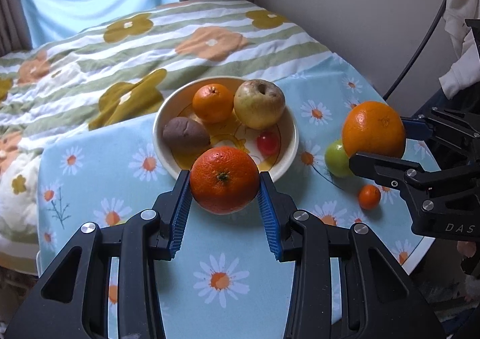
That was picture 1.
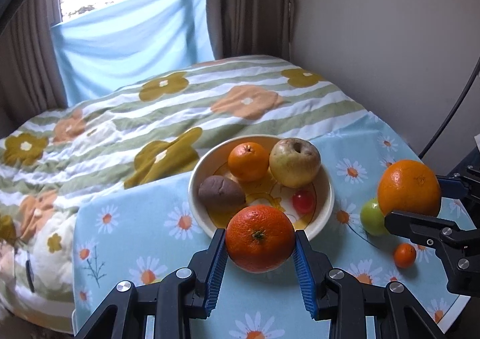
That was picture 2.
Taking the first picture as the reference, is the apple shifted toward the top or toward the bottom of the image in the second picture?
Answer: Toward the bottom.
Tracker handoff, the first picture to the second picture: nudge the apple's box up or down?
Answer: Down.
